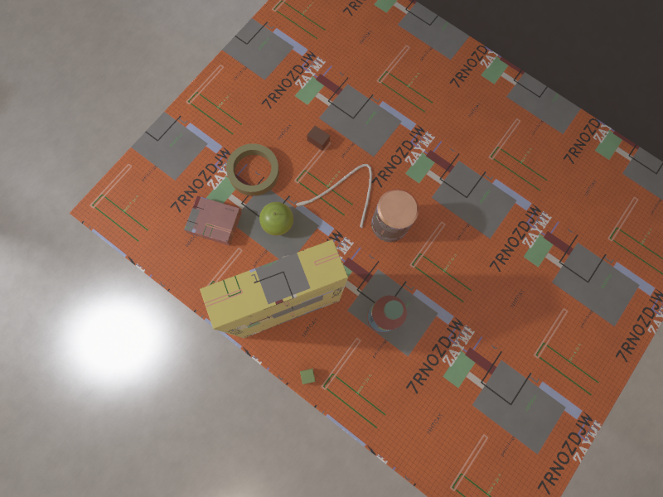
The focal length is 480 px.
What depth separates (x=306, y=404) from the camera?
69.36 inches

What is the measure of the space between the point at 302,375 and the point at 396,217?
331 millimetres

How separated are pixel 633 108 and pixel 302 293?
2.552ft

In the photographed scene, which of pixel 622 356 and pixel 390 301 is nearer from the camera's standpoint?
pixel 390 301

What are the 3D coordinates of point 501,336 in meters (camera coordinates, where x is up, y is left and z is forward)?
(-0.168, -0.325, 0.916)

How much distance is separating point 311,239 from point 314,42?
0.444 metres

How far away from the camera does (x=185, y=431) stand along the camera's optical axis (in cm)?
172.9

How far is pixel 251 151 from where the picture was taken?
38.10 inches

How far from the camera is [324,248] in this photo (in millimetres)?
662

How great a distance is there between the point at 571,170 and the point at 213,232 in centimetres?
74.0

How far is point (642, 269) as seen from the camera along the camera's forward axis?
0.954 metres

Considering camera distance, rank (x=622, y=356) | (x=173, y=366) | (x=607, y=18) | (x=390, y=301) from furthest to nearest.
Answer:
1. (x=173, y=366)
2. (x=622, y=356)
3. (x=607, y=18)
4. (x=390, y=301)

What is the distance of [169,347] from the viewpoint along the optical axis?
1.793 meters

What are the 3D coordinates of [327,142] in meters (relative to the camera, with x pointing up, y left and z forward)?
(0.218, 0.008, 0.991)

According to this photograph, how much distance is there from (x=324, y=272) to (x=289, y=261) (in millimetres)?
50

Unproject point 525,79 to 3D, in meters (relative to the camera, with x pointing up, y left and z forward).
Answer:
(0.368, -0.422, 1.043)

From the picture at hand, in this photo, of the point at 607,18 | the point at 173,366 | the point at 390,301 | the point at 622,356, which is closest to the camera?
the point at 390,301

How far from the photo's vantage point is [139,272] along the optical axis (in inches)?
72.99

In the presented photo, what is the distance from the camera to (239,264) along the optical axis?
36.72 inches

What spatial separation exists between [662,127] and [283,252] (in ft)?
2.566

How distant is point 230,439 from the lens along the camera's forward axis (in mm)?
1727

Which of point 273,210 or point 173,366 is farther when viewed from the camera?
point 173,366

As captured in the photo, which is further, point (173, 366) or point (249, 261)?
point (173, 366)
